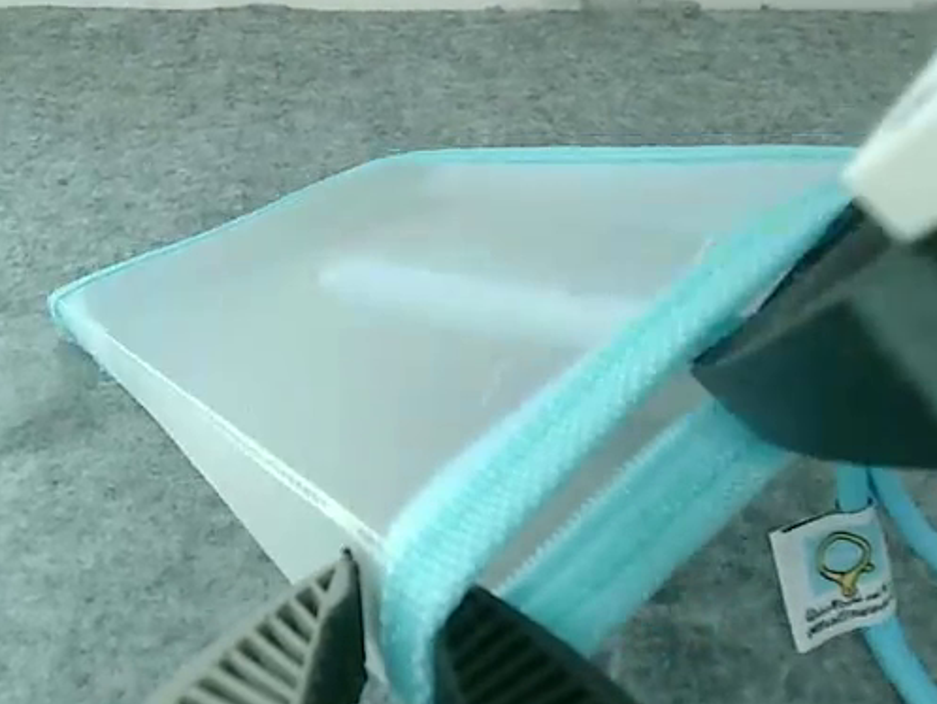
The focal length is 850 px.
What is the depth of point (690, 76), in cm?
35.3
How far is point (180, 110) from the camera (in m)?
0.331
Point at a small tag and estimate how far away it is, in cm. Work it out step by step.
Position in the image: (830, 559)
Edges: (820, 518), (850, 631)
Size in pixels = sqrt((850 - 820)^2 + (631 - 518)^2) = 117 px
Actual size ≈ 2.9 cm
Distance from the camera = focal length * actual size / size in pixels = 850 * 2.9 / 117 = 21.1 cm
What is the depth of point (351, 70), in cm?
35.1
